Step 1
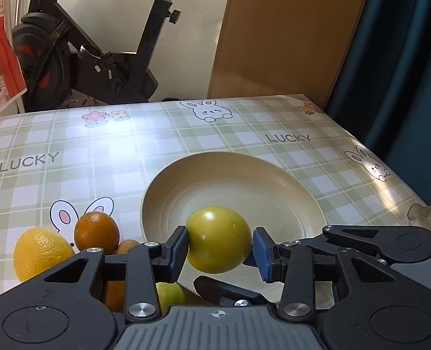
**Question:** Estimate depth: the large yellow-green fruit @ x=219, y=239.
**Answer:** Roughly 5.5 in.

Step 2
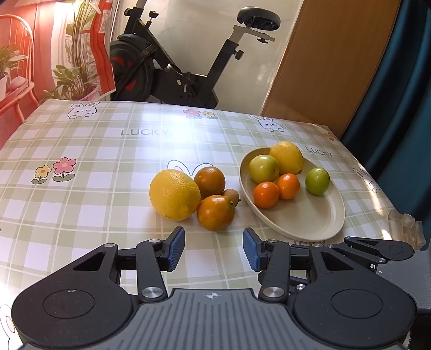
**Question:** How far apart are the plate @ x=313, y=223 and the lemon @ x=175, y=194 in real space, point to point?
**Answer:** They're about 8.4 in apart.

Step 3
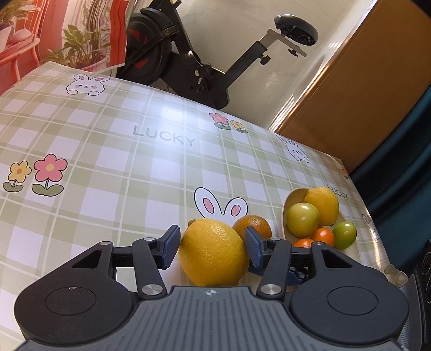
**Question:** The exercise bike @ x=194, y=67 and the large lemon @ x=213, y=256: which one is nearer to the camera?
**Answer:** It's the large lemon.

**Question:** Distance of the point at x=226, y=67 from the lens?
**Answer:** That's 44.4 in.

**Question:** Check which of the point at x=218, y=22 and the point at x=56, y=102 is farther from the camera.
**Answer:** That's the point at x=218, y=22.

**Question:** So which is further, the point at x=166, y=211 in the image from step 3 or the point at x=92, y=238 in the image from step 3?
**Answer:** That would be the point at x=166, y=211 in the image from step 3.

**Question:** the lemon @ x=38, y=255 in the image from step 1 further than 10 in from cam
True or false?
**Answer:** false

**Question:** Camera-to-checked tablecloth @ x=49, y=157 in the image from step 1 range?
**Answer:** Roughly 11.7 in.

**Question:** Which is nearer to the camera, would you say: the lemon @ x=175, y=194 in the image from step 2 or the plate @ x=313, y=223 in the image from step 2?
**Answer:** Looks like the lemon.

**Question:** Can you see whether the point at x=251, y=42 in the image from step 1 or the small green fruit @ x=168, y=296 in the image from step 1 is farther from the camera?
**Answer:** My answer is the point at x=251, y=42 in the image from step 1.

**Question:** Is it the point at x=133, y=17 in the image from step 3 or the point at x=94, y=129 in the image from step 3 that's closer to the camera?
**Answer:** The point at x=94, y=129 in the image from step 3 sits closer.

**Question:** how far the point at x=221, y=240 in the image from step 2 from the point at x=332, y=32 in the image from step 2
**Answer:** They're about 26.3 in apart.

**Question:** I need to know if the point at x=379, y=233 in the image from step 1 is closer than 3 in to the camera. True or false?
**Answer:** false

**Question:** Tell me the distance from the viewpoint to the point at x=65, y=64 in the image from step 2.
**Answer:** 26.3 in.

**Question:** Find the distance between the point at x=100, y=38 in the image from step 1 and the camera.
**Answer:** 43.5 in from the camera.

